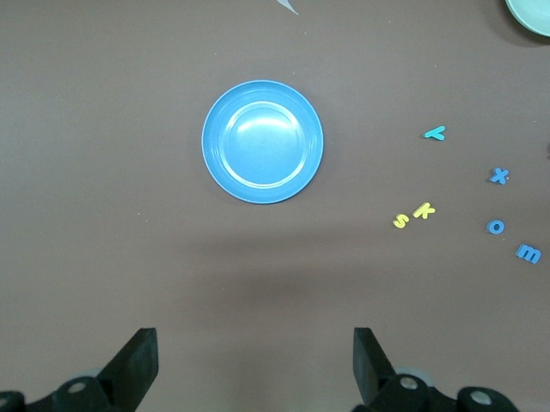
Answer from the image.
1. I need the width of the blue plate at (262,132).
19.7 cm
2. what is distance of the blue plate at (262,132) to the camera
55.6 cm
